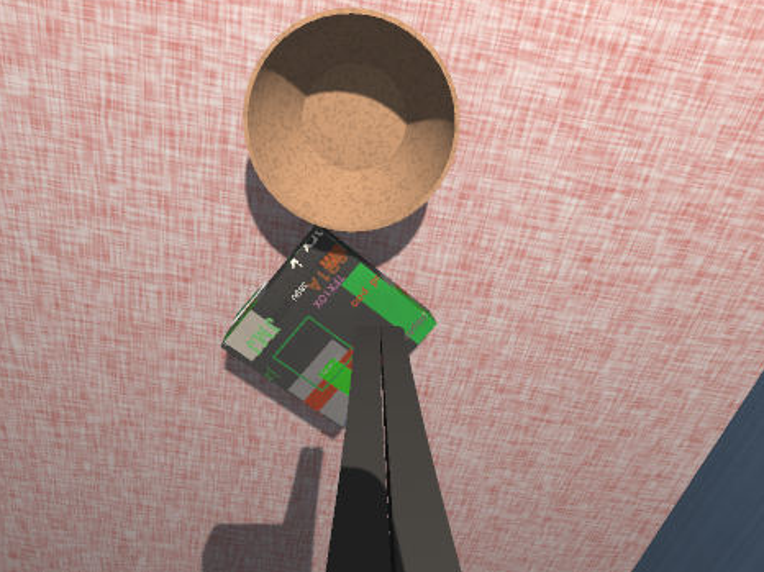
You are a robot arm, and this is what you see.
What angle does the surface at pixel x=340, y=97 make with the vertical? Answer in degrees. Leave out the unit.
90
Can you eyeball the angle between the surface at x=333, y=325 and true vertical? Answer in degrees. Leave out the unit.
79
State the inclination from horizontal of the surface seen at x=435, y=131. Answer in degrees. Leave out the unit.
63
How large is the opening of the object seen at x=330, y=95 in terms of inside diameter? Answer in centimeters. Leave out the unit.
11.3
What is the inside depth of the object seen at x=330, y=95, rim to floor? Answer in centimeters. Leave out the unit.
4.6
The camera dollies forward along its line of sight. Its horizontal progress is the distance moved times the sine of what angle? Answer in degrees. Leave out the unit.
27
